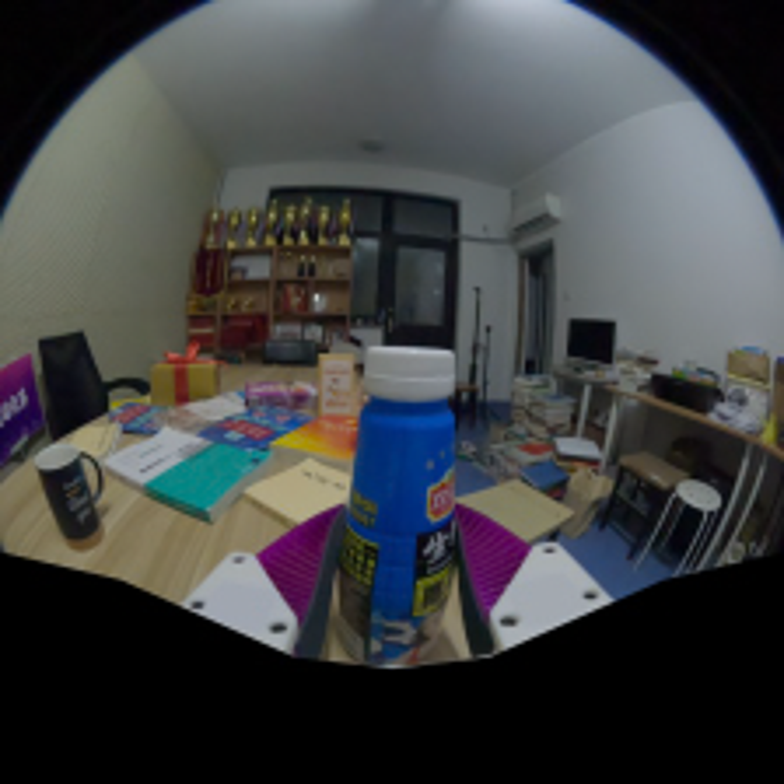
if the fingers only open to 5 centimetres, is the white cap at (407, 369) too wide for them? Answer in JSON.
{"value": false}
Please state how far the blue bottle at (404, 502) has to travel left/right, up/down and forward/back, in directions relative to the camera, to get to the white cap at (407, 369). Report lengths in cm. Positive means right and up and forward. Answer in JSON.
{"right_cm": 0.1, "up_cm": 4.8, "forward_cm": 0.3}
